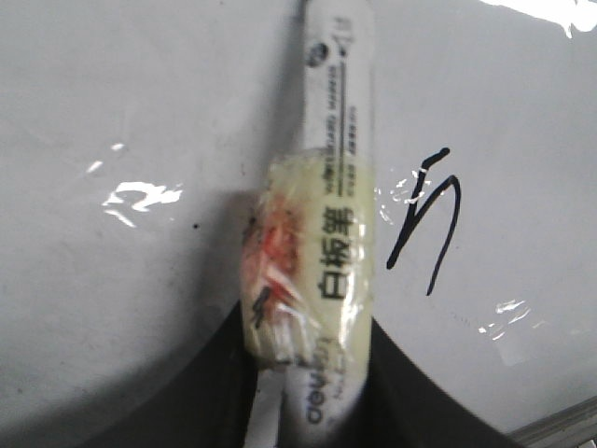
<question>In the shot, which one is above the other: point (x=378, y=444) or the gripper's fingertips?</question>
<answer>The gripper's fingertips</answer>
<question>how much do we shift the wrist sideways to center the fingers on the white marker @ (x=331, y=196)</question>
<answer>Right: 0.006 m</answer>
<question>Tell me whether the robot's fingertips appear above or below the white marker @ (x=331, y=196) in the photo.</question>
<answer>Below</answer>
